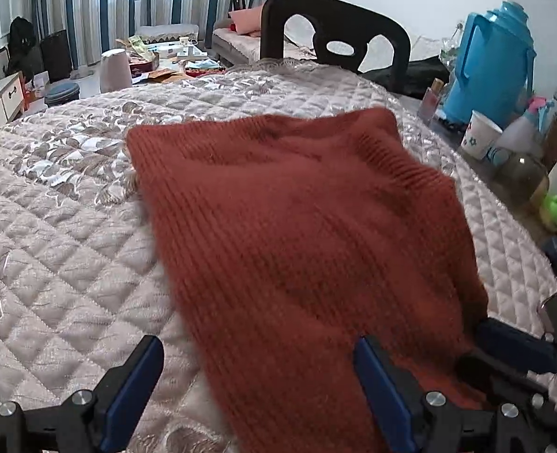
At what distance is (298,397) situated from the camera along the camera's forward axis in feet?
0.293

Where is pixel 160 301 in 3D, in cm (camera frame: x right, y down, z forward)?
(-6.7, 4.2, 15.0)

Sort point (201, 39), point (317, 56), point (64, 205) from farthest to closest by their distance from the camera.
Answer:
1. point (201, 39)
2. point (317, 56)
3. point (64, 205)

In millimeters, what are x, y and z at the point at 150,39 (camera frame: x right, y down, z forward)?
(-1277, -2036, 2373)

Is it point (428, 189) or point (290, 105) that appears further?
point (290, 105)

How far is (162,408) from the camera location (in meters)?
0.110

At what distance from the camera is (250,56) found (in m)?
1.998

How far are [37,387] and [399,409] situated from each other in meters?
0.169

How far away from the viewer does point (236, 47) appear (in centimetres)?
217.7

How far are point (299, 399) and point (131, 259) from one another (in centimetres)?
13.3

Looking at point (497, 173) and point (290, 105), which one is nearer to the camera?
point (290, 105)

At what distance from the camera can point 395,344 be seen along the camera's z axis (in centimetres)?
10.8

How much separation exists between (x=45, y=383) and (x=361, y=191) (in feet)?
0.673

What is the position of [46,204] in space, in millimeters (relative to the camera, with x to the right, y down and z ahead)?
(-191, -25, 183)

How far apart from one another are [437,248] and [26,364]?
0.232m

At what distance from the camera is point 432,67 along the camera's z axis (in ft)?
3.292

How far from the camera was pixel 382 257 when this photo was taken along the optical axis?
12.8 centimetres

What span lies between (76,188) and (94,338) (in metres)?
0.140

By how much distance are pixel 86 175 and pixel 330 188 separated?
0.678 feet

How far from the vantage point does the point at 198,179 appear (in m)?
0.147

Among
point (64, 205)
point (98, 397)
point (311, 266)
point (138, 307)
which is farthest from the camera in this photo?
point (64, 205)

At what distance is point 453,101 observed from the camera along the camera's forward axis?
0.501 metres
